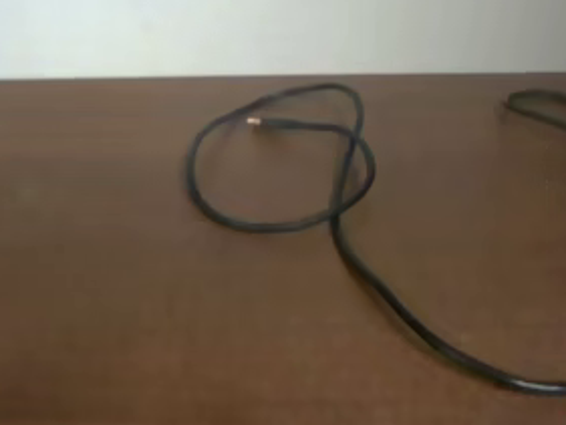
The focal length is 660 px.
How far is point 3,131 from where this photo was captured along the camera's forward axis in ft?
1.725

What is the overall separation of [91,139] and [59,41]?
137mm

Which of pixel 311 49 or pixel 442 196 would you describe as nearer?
pixel 442 196

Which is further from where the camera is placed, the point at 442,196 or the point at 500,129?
the point at 500,129

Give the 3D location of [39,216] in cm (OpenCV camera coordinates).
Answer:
(-16.1, 0.2, 42.7)

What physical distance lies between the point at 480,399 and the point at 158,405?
0.488 feet

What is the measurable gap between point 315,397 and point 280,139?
249mm

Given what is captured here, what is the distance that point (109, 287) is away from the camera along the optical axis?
0.372 meters

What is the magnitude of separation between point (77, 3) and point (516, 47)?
0.407 metres

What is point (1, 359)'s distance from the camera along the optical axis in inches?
12.89

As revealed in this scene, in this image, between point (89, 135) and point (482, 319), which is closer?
point (482, 319)

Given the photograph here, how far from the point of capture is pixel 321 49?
603 millimetres

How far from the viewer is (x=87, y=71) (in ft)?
1.989

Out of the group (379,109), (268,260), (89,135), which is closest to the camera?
(268,260)

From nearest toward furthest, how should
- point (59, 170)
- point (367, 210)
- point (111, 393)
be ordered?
point (111, 393), point (367, 210), point (59, 170)

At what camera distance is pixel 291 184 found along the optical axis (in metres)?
0.461

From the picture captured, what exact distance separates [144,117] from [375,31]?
0.226m

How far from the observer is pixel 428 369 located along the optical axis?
1.069 feet

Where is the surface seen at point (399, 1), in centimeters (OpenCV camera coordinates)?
(10.5, -19.1, 57.9)

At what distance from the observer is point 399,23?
592 mm

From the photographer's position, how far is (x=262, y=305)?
1.188ft

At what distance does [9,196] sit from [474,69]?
1.410ft

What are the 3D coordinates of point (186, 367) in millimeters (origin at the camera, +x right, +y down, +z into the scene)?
(-48, 75, 325)
